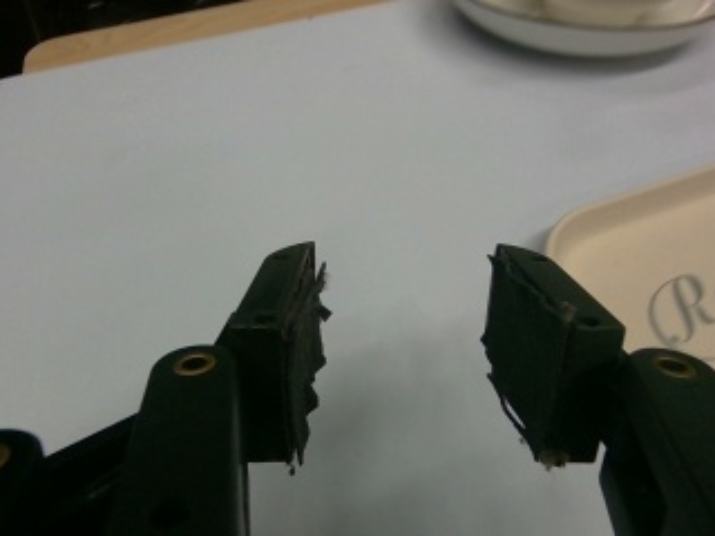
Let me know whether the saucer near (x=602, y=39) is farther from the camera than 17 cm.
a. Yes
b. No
a.
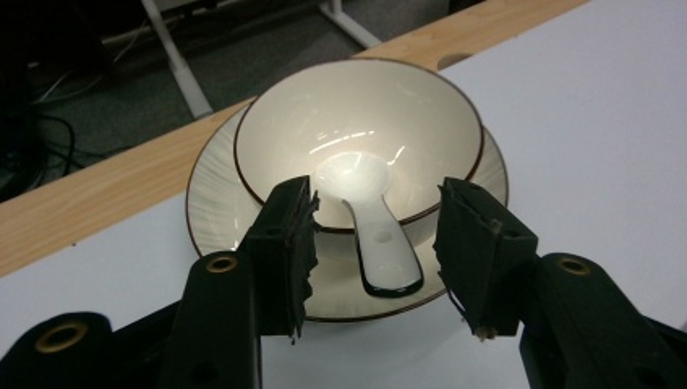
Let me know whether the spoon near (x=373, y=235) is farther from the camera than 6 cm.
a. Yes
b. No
a.
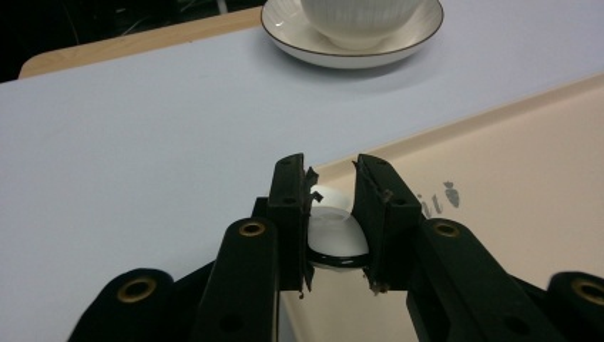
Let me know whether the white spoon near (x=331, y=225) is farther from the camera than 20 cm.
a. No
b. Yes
a.
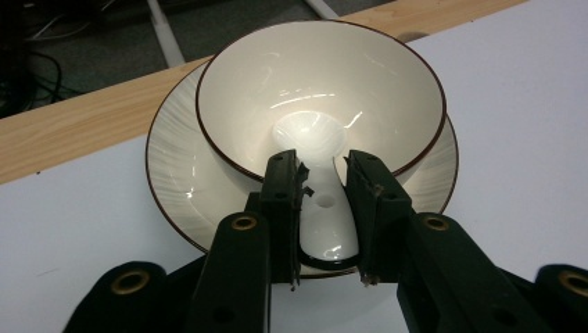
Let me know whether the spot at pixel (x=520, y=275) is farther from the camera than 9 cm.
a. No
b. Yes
b.
